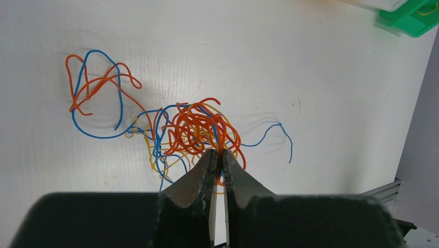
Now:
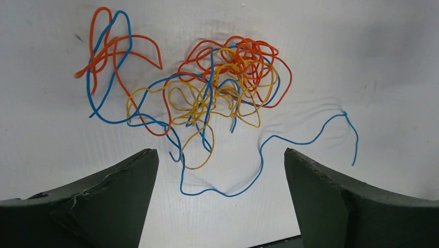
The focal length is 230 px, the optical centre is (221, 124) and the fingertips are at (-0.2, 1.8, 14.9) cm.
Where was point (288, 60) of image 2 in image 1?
[237, 84]
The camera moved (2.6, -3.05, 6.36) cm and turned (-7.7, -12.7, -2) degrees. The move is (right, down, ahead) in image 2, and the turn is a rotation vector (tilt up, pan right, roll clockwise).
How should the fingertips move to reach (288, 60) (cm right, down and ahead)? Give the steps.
Same point in image 1: (237, 84)
Lens distortion: small
Without the rotation = (237, 84) rotated by (7.7, 12.7, 2) degrees = (294, 50)
Shift in y = 50 - 60 = -10 px
Pixels from centre = 50 - 124 = -74 px
Depth = (focal length * move down - pixels from centre * move ahead) / shift = (230 * (-3.05) - (-74) * 6.36) / (-10) = (-701.5 - (-470.64)) / (-10) = -230.86 / (-10) = 23.1 cm
Right of the camera = (x - centre x) * depth / focal length = (288 - 221) * 23.1 / 230 = 6.7 cm
Down from the camera = (y - centre y) * depth / focal length = (60 - 124) * 23.1 / 230 = -6.4 cm
From the fingertips = (right, down, depth) - fingertips = (6.7, -6.4, 23.1) - (-0.2, 1.8, 14.9) = (6.9, -8.2, 8.2) cm
Between the fingers? no
